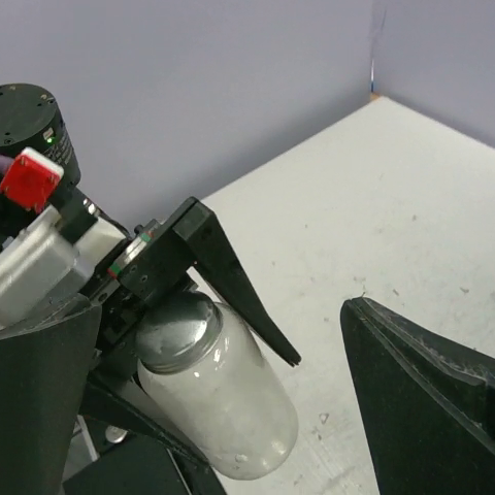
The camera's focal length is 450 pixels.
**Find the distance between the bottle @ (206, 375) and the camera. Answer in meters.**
Somewhere near 0.243 m.

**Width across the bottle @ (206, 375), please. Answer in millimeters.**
Probably around 65 mm.

